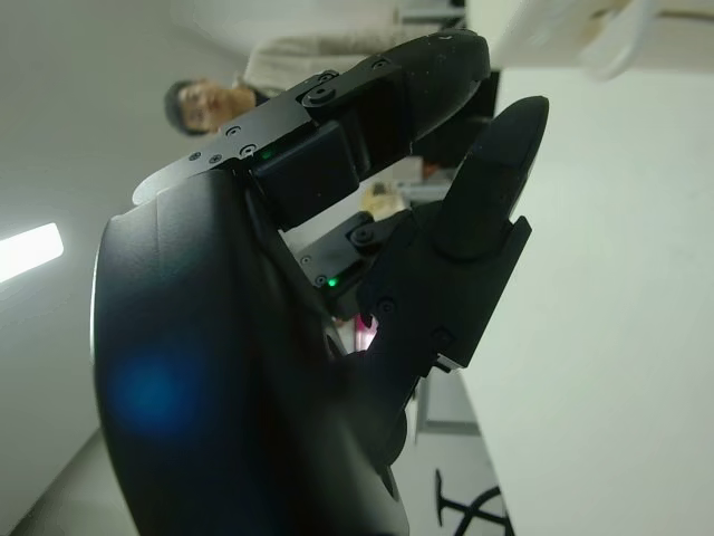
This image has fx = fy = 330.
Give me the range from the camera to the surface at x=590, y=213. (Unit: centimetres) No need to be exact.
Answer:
32 centimetres.
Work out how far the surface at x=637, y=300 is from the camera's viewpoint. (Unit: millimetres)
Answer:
264 millimetres.
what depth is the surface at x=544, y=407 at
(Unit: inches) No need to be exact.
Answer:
16 inches.
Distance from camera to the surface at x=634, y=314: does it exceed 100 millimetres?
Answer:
Yes.
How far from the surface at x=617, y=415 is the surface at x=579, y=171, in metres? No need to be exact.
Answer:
0.23 metres.
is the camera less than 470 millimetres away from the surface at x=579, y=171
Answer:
Yes.
